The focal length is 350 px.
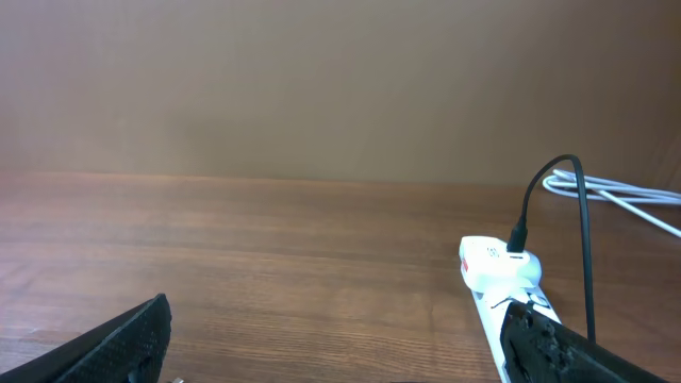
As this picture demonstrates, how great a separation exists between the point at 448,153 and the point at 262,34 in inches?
14.59

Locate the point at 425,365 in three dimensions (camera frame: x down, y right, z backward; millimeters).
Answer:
(149, 75, -292)

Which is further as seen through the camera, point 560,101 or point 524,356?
point 560,101

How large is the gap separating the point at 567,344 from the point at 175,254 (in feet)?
1.466

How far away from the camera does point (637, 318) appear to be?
340 millimetres

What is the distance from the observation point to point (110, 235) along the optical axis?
0.477m

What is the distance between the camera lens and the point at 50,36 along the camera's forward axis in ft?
1.901

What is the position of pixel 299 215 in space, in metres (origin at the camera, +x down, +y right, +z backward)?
(0.038, -0.057, -0.527)

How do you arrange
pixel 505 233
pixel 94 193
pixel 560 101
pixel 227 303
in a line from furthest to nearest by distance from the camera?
pixel 94 193 → pixel 560 101 → pixel 505 233 → pixel 227 303

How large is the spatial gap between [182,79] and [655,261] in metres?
0.739

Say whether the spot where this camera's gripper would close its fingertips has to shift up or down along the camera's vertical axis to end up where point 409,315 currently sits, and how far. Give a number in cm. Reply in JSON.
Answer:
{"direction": "down", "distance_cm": 9.0}

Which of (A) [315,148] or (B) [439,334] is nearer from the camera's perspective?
(B) [439,334]

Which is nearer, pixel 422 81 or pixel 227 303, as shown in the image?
pixel 227 303

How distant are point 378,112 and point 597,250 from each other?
370 millimetres

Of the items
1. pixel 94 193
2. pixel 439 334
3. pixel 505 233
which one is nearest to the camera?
pixel 439 334

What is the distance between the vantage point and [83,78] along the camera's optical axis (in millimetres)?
606

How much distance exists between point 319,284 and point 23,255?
38.1 cm

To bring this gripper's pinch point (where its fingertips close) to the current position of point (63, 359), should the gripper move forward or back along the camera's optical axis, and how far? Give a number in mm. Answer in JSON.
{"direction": "back", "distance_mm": 34}

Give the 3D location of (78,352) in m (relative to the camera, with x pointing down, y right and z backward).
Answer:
(0.030, -0.048, -0.063)

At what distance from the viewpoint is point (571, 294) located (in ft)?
1.217

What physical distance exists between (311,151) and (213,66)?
21.8 centimetres

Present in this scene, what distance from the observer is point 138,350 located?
8.0cm

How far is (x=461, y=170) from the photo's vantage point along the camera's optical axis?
62.0 cm

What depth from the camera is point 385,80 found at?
1.847 feet

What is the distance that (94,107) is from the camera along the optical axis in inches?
24.72

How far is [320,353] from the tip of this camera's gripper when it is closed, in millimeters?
235

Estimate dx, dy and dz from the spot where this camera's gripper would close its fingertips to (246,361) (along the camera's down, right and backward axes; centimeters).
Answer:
(11.2, -7.8, -20.1)
